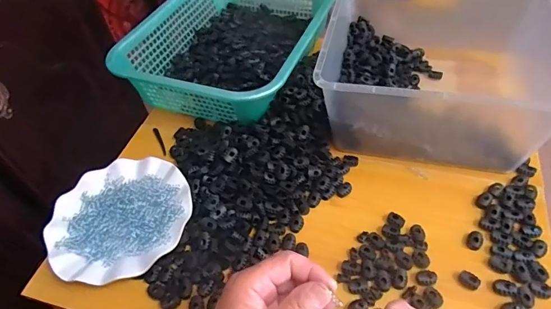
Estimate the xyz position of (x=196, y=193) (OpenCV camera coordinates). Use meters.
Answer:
(-0.107, 0.053, 0.520)

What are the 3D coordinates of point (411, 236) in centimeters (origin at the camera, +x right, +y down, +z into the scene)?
(16.3, 9.9, 45.9)

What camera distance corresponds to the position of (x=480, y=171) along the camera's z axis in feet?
1.687

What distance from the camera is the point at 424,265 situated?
43.7 centimetres

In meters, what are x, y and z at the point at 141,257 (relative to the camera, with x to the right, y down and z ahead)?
(-0.165, 0.126, 0.469)

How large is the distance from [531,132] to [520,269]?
18.1cm

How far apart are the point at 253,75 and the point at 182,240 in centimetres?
30.7

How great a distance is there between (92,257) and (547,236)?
542 millimetres

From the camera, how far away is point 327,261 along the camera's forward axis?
0.453m

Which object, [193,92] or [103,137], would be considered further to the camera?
[103,137]

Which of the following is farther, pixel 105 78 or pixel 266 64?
pixel 105 78

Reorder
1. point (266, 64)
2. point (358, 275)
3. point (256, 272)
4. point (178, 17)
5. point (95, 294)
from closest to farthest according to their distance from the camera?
point (256, 272), point (358, 275), point (95, 294), point (266, 64), point (178, 17)

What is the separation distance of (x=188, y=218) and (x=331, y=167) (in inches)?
8.04

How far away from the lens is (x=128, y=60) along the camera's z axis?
635 millimetres

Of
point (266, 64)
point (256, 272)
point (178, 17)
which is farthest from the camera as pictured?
point (178, 17)

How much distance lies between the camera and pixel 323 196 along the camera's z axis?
1.674 ft

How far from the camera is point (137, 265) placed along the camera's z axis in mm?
460

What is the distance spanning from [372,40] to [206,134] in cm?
31.7

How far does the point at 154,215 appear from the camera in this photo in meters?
0.499

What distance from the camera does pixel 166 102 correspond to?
0.631 m

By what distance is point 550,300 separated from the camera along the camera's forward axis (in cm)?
40.2

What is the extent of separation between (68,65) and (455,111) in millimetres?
761

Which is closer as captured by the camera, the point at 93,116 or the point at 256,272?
the point at 256,272
